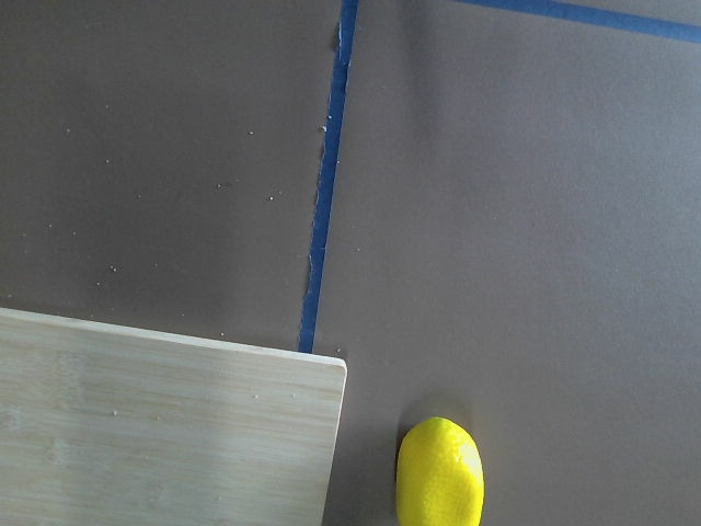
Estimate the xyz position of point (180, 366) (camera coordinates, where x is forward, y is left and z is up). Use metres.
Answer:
(0.324, 0.110, -0.067)

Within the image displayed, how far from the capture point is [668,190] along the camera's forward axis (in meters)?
0.342

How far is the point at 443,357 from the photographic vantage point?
0.345 meters

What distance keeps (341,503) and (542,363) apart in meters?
0.170

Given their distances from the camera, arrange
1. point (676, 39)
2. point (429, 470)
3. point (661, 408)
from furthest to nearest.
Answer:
1. point (661, 408)
2. point (676, 39)
3. point (429, 470)

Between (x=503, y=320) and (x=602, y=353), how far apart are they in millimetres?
75

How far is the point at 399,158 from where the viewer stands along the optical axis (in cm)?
33.0

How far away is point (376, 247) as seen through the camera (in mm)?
335

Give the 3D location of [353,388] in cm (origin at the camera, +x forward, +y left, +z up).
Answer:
(34.4, -0.1, -8.6)

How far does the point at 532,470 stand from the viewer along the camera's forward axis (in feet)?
1.170

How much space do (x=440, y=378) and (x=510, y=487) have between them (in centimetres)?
9.5

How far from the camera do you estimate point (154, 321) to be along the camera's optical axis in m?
0.333

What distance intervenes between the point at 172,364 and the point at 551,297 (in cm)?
25.5

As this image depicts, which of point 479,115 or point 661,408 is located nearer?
point 479,115

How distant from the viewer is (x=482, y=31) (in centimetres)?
32.5

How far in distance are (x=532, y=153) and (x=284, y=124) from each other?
164 millimetres

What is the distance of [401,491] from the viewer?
32.7cm

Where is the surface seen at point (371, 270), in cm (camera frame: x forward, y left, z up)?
(33.7, -1.3, -0.6)

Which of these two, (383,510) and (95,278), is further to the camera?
(383,510)

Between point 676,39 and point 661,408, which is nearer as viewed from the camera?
point 676,39

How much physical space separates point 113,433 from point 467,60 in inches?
13.03

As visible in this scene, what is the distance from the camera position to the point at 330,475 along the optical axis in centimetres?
34.0

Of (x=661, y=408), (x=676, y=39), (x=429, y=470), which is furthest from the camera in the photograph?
(x=661, y=408)
